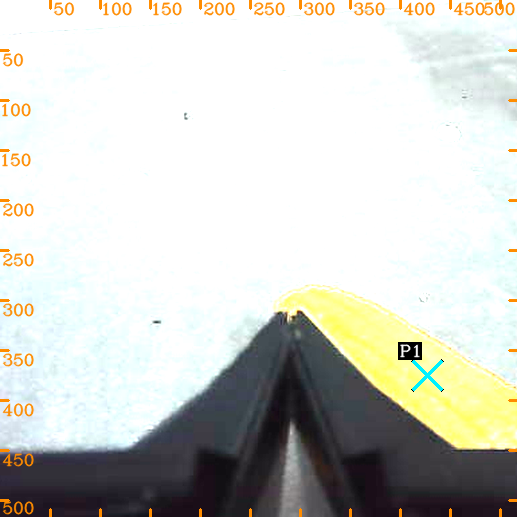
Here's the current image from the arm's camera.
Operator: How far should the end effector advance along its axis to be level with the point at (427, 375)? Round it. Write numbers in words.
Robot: seven centimetres
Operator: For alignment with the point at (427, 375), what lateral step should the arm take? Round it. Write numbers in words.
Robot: right: five centimetres
